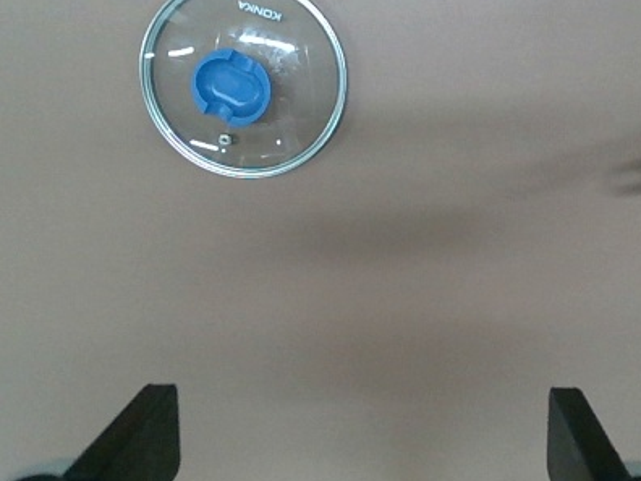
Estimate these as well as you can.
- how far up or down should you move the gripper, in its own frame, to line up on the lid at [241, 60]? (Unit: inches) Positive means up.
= 4.4
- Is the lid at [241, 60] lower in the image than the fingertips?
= no
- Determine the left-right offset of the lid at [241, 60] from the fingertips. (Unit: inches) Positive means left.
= 4.5
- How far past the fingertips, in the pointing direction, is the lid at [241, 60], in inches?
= 12.7
